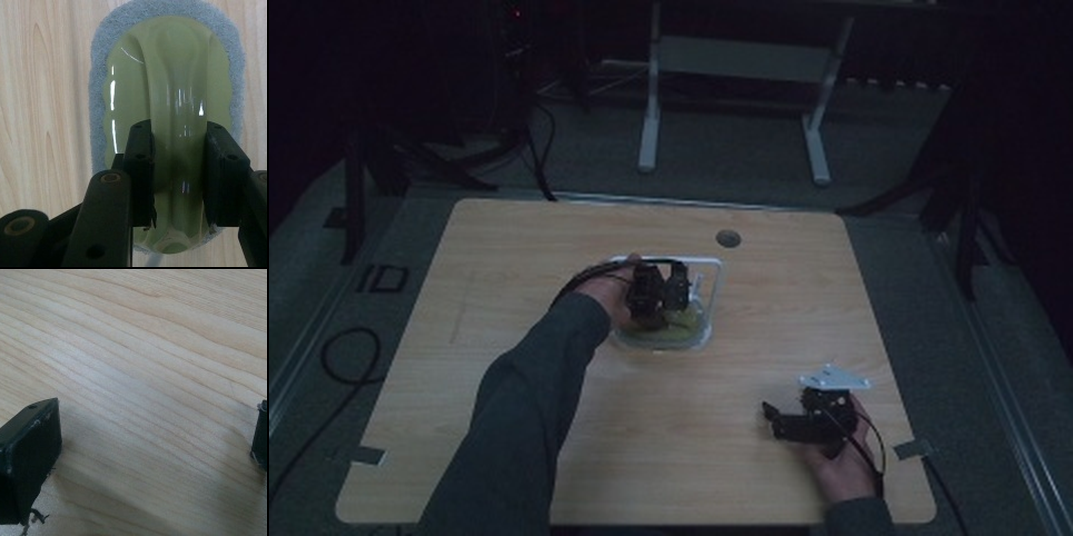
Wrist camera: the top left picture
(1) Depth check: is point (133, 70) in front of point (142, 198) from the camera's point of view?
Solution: No.
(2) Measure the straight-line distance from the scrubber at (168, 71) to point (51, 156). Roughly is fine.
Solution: 7 inches.
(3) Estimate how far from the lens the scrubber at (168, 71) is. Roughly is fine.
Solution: 4 inches.
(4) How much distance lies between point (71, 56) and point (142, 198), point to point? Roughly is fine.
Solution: 7 inches.
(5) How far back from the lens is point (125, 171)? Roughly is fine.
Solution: 3 inches.
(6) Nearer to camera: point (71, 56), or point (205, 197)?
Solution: Point (205, 197).
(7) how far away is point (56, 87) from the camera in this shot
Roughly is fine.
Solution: 9 inches.
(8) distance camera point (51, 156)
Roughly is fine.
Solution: 9 inches.
